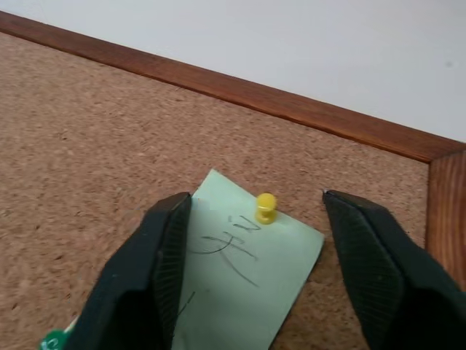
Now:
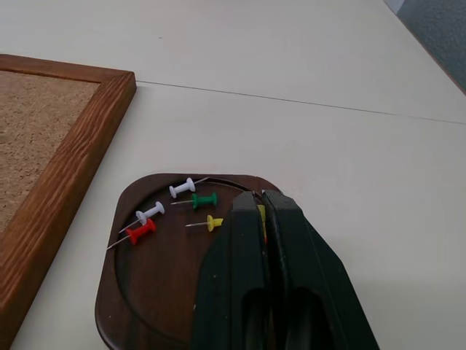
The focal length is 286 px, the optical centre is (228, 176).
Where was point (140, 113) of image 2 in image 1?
out of view
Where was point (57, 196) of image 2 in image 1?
out of view
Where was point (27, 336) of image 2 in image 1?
out of view
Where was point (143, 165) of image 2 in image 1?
out of view
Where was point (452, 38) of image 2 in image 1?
out of view
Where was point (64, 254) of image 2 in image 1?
out of view
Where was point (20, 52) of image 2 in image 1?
[273, 78]
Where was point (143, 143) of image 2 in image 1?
out of view
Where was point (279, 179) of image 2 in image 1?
out of view
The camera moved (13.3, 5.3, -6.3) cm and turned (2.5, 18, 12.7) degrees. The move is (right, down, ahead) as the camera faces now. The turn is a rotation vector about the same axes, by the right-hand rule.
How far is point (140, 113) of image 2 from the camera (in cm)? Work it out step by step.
Same point in image 1: out of view, so can't triangulate
Depth by eye ≈ 20.3 cm
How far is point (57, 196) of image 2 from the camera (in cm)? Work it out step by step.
Same point in image 1: out of view, so can't triangulate
Depth by eye ≈ 13.7 cm
